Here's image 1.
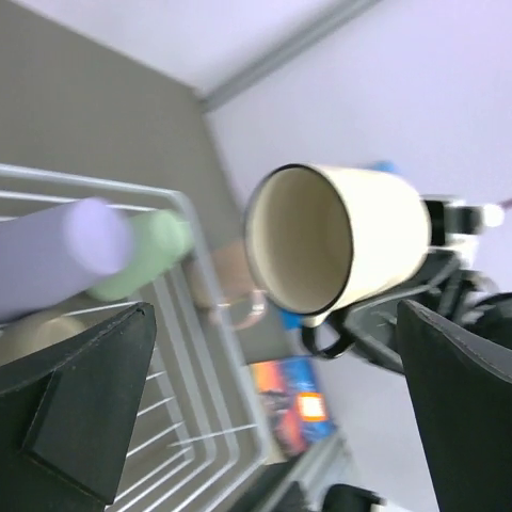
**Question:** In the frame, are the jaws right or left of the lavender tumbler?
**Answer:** Right.

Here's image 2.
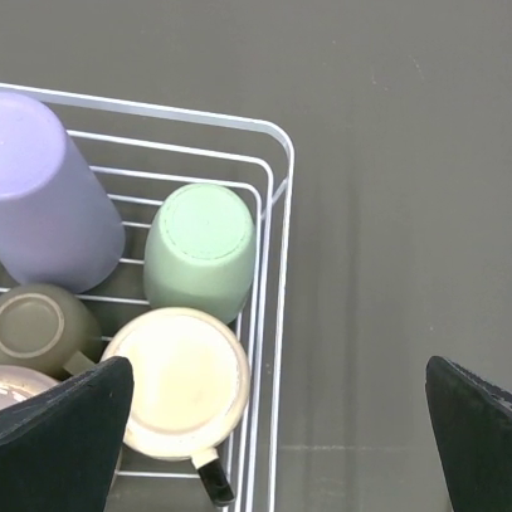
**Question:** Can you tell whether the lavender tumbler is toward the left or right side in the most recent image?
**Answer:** Left.

